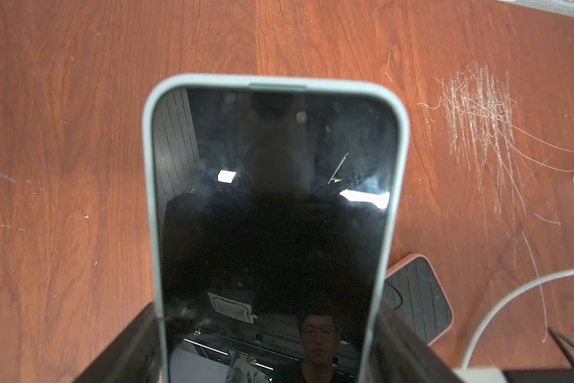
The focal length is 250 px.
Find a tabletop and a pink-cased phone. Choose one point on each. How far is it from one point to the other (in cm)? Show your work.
Tabletop: pixel (29, 127), depth ~ 20.7 cm
Pink-cased phone: pixel (417, 296), depth ~ 25.5 cm
Difference in the image plane ~ 38.2 cm
Depth difference = 25.5 - 20.7 = 4.8 cm
Straight-line distance = sqrt(difference in the image plane**2 + depth difference**2) = sqrt(38.2**2 + 4.8**2) = 38.5 cm
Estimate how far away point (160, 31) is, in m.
0.246
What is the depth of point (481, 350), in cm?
26.5
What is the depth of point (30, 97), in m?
0.211
